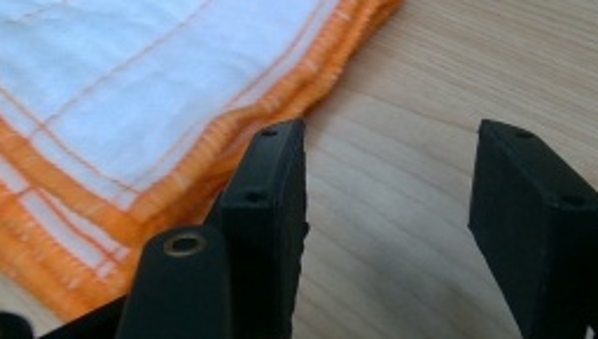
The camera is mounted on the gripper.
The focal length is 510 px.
I want to know how far the cloth near (115,80) is from the camera. Use inches. A rough figure will do. Tell me briefly.
=> It's 6 inches away.
What's the depth of the spot at pixel (351,333) in this frame? Use inches. A rough figure will do. Tell me briefly.
=> 5 inches.
Work out how far the spot at pixel (279,97) is from the cloth near (115,80). Use inches. A rough figure will do. Tell me briefly.
=> They're about 2 inches apart.
Given the spot at pixel (526,136) and the spot at pixel (314,38), return the one farther from the camera. Tell me briefly.
=> The spot at pixel (314,38) is further away.
Roughly how far is the spot at pixel (314,38) from the spot at pixel (351,333) in the actual scene? Use inches. A rough figure will do. Tell me briefly.
=> 3 inches
distance camera the spot at pixel (279,97)
Use inches. A rough figure will do. Tell me briefly.
=> Somewhere near 6 inches.
How far would I have to move to get from the spot at pixel (526,136) to the spot at pixel (38,38) in a straight line? Use inches. A rough figure will do. Tell me briefly.
=> roughly 6 inches
Tell me the distance from the viewpoint to the spot at pixel (38,38). Use inches. A rough figure will do. Tell me briefly.
=> That's 6 inches.
